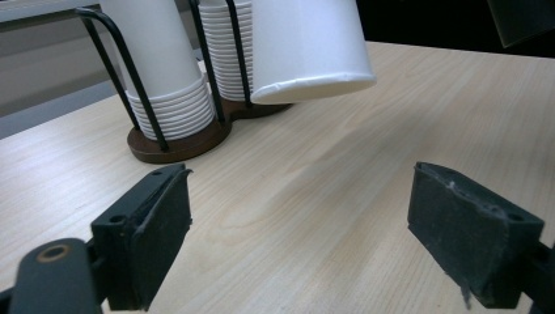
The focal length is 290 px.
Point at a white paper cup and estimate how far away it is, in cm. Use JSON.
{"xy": [309, 45], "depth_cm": 15.2}
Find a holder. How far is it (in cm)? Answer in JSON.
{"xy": [160, 151], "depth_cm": 25.7}
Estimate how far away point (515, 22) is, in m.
0.154
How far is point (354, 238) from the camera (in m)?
0.173
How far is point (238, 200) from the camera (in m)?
0.211
